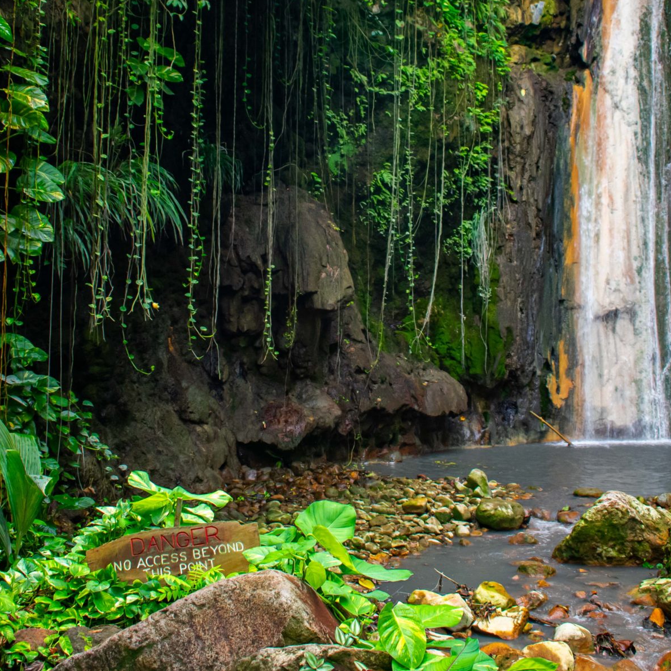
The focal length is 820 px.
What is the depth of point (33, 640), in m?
2.594
